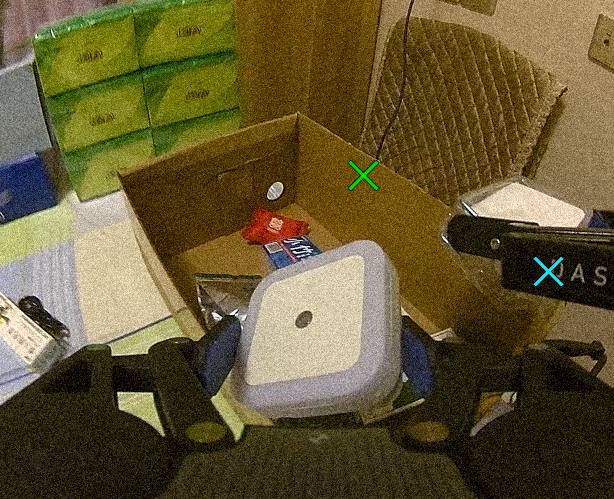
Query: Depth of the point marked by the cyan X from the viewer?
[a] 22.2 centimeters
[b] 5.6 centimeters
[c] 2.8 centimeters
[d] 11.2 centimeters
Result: d
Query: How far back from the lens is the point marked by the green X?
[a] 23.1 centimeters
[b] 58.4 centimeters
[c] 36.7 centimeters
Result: c
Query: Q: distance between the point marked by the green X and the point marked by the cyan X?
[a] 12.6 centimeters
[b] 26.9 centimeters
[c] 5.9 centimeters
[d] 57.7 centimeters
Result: b
